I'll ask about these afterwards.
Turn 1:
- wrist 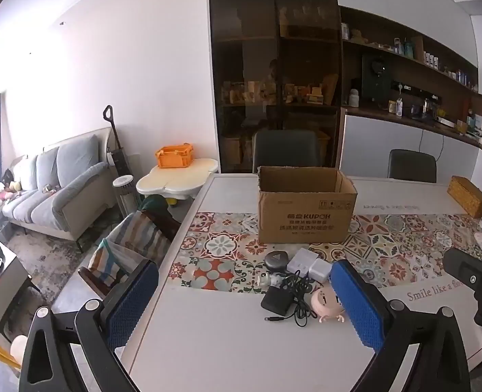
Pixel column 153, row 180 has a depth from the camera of 151.2 centimeters.
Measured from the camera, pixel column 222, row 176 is 89.3 centimeters away.
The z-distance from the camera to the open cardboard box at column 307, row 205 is 45.2 centimeters.
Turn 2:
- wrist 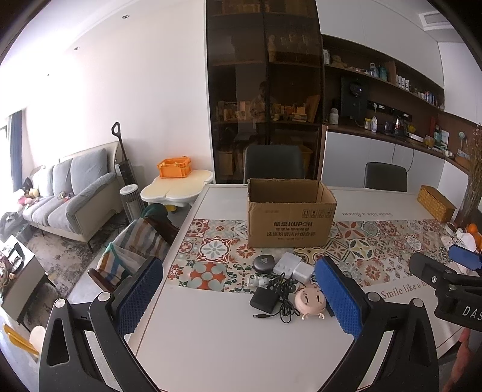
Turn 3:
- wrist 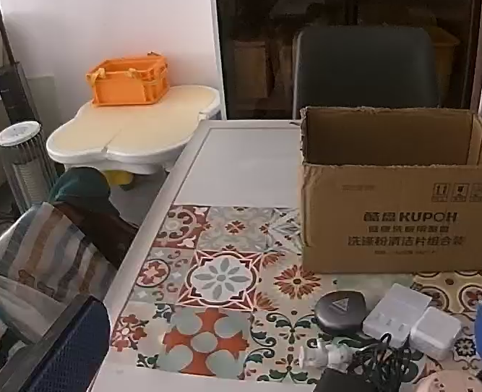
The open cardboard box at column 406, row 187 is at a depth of 42.9 centimeters.
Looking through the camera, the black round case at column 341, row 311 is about 43.6 centimeters away.
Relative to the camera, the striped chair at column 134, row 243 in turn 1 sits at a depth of 52.1 centimeters.
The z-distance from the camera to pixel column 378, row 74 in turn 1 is 116.9 centimeters.
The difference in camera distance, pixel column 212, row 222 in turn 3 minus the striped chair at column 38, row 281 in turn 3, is 9.4 centimeters.
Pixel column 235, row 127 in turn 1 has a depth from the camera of 145.9 centimeters.
